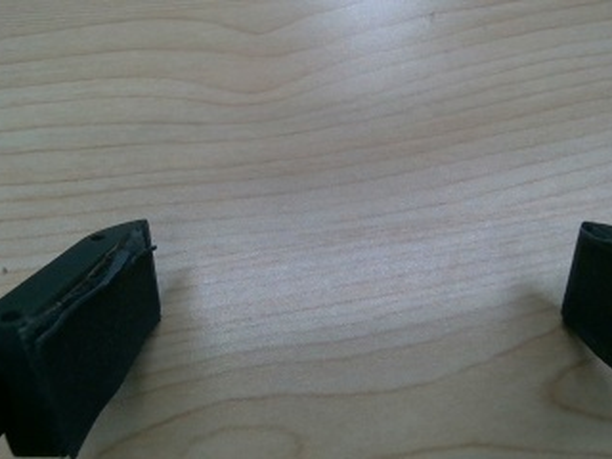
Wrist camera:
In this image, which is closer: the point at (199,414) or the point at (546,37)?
The point at (199,414) is nearer the lens.
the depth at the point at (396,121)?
Estimated at 4.4 in.
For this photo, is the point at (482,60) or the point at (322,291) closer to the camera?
The point at (322,291) is closer to the camera.
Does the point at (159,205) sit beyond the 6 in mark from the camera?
Nope.
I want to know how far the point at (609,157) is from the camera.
4.2 in from the camera.
